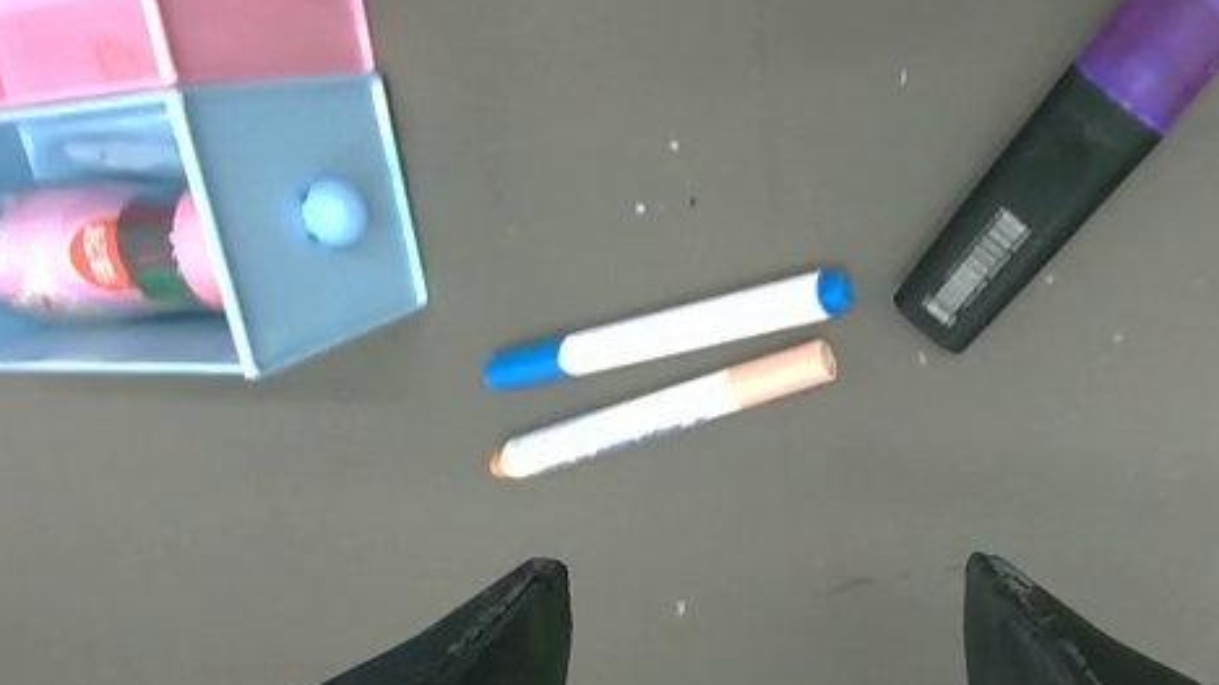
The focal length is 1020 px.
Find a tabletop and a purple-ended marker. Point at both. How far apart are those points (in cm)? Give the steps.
Tabletop: pixel (769, 35), depth ≈ 27.0 cm
Purple-ended marker: pixel (1074, 160), depth ≈ 23.9 cm
Difference in the image plane ≈ 8.3 cm
Depth difference = 27.0 − 23.9 = 3.1 cm
Distance = √(difference in the image plane² + depth difference²) = √(8.3² + 3.1²) = 8.9 cm
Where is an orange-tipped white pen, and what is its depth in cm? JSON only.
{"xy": [662, 412], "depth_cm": 31.1}
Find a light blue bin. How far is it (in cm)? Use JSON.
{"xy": [337, 152], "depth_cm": 29.9}
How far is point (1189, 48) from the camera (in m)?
0.223
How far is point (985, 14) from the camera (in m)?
0.250
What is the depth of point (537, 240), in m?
0.315
